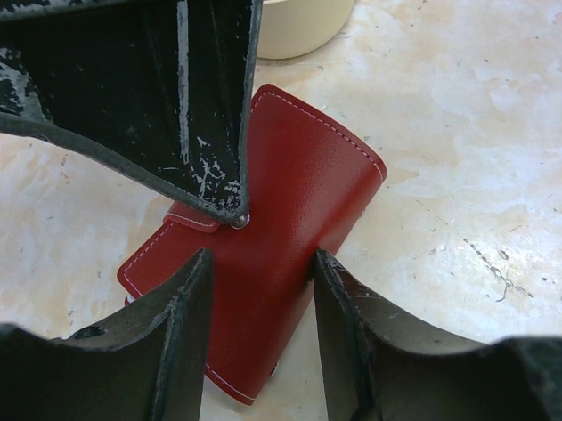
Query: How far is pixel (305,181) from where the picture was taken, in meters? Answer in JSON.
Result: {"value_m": 0.146}
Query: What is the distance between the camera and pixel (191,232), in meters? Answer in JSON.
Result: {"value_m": 0.154}
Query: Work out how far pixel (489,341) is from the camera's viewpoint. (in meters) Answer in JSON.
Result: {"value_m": 0.150}
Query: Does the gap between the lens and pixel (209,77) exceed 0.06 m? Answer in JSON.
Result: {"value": true}
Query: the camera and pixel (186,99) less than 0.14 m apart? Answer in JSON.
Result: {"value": true}
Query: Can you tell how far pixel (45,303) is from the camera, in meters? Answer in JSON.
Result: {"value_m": 0.184}
